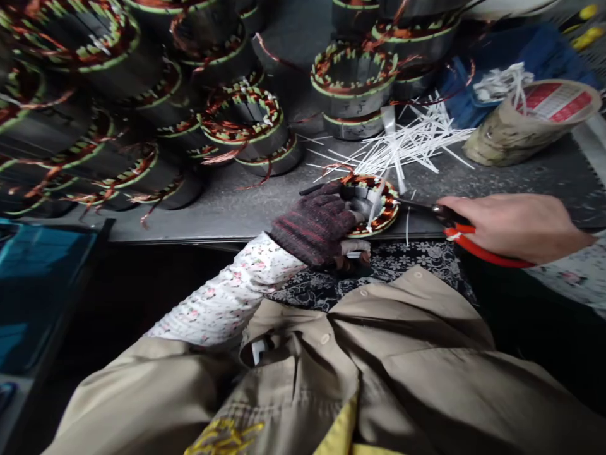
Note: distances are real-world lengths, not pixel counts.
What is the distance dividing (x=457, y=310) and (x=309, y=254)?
326 mm

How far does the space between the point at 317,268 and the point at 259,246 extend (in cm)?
36.1

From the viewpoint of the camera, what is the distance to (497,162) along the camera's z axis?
0.28m

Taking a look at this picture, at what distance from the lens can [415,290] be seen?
36.6cm

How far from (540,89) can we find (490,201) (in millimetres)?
207

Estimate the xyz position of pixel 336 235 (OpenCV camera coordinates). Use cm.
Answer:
(3.7, 1.1, 21.7)

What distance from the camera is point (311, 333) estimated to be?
0.27 metres

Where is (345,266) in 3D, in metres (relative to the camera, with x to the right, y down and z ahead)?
(0.172, 0.207, 0.785)

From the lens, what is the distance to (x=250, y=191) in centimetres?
36.3

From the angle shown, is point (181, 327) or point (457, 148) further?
point (457, 148)

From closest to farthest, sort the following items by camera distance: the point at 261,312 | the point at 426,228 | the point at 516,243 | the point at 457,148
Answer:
the point at 516,243, the point at 426,228, the point at 457,148, the point at 261,312

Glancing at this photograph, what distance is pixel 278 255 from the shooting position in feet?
0.70

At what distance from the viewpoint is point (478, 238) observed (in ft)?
0.68

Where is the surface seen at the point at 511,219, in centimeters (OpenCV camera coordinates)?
(19.8, -1.1, 18.0)

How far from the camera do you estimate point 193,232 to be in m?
0.36

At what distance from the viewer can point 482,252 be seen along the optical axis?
20.5 centimetres

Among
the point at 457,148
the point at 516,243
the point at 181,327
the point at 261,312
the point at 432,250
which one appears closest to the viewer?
the point at 516,243

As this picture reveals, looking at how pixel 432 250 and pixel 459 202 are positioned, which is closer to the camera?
pixel 459 202

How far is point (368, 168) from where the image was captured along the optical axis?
0.33 meters

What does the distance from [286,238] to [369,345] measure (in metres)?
0.19

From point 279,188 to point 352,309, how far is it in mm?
304

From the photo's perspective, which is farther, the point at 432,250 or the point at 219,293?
the point at 432,250

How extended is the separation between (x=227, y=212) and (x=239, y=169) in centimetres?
11.8
